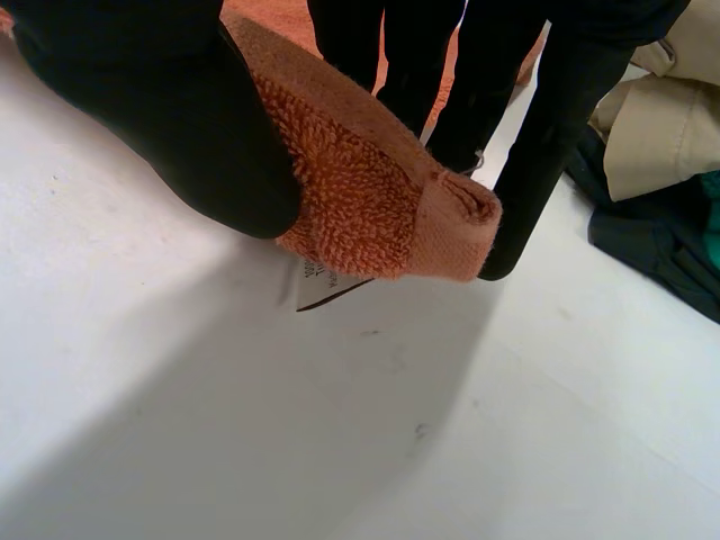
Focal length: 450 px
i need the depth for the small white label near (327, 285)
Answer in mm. 156
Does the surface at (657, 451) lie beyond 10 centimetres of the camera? Yes
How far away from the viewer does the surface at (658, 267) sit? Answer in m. 0.23
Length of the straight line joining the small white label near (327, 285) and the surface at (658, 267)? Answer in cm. 18
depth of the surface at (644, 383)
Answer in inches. 7
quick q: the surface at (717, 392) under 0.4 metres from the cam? Yes
